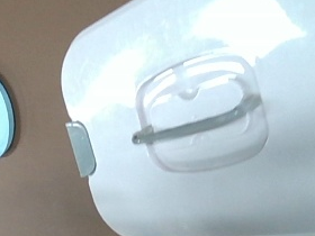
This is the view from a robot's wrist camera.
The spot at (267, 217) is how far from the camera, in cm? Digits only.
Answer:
37.8
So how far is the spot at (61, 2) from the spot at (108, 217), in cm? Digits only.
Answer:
37.4
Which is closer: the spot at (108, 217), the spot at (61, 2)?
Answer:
spot at (108, 217)
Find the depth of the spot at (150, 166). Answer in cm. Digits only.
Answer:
44.4
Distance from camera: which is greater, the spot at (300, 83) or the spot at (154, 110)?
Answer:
spot at (154, 110)
